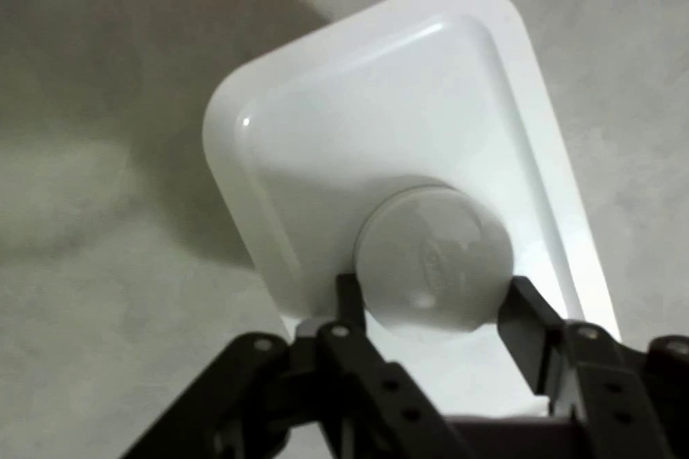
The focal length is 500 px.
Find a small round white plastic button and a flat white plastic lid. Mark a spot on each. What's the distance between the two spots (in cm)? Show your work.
Small round white plastic button: pixel (434, 254), depth ≈ 15.9 cm
Flat white plastic lid: pixel (378, 123), depth ≈ 15.3 cm
Difference in the image plane ≈ 4.4 cm
Depth difference = 15.9 − 15.3 = 0.6 cm
Distance = √(difference in the image plane² + depth difference²) = √(4.4² + 0.6²) = 4.4 cm
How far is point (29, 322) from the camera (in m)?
0.330
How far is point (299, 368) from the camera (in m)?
0.117
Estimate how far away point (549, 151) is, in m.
0.161
